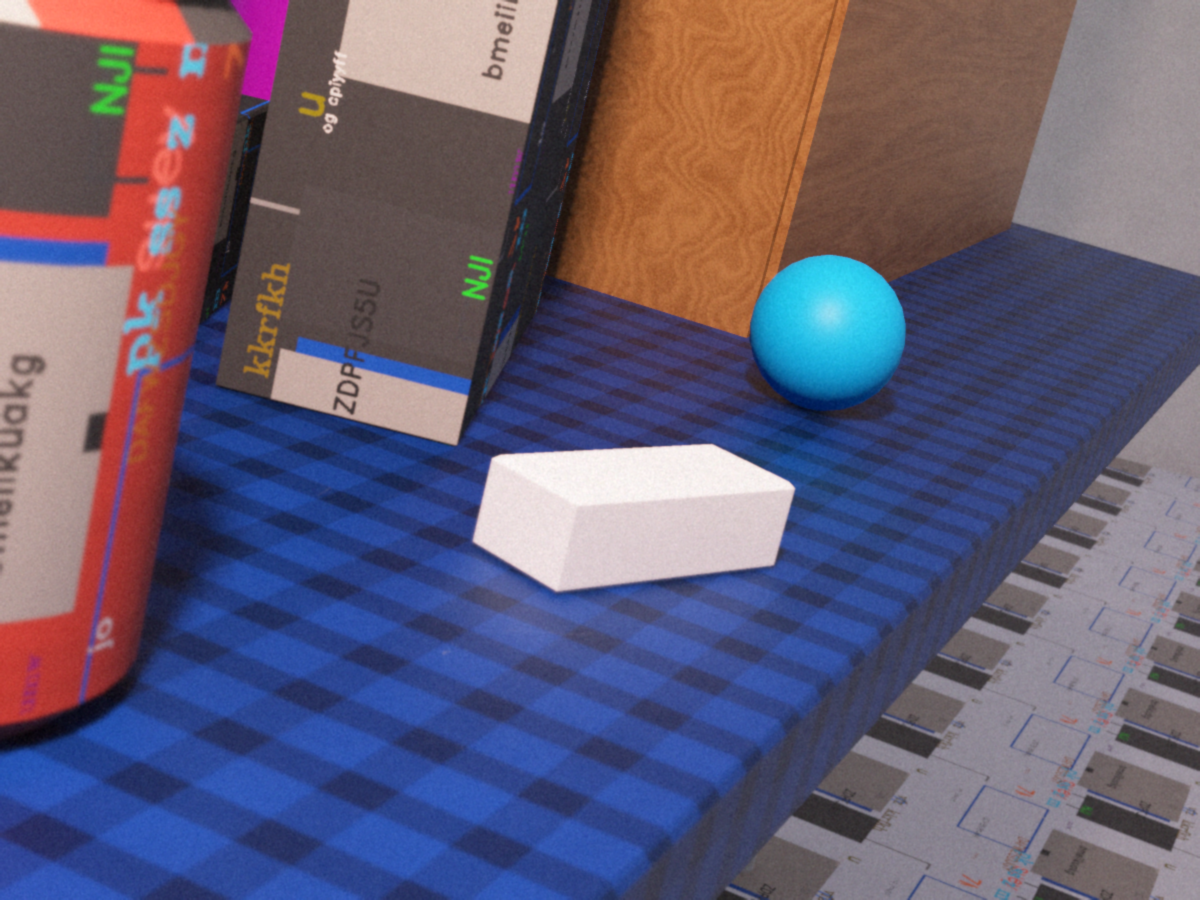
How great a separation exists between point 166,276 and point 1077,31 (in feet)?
11.215

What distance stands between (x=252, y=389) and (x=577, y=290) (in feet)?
0.745

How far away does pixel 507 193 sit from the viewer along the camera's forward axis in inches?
18.23

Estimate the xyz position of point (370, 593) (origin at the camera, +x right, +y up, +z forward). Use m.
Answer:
(-0.043, -0.027, 0.378)

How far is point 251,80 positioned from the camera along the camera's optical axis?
0.627m

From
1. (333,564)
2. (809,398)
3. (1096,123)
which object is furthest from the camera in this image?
(1096,123)

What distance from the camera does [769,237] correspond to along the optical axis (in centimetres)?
67.3

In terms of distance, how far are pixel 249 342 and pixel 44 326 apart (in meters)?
0.215

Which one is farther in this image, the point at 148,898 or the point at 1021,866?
the point at 1021,866

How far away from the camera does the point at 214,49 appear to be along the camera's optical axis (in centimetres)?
27.1

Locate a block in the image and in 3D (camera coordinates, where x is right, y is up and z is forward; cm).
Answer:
(630, 515), at (0.6, -1.3, 40.7)

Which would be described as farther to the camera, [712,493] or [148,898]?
[712,493]

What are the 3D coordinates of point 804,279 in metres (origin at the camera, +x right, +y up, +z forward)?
(0.059, 0.049, 0.585)

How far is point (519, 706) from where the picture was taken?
344 mm

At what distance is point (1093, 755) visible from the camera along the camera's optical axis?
2216 millimetres

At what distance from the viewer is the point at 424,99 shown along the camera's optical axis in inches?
18.08

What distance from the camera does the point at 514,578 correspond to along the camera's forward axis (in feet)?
1.326

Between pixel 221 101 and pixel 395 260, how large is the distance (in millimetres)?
191
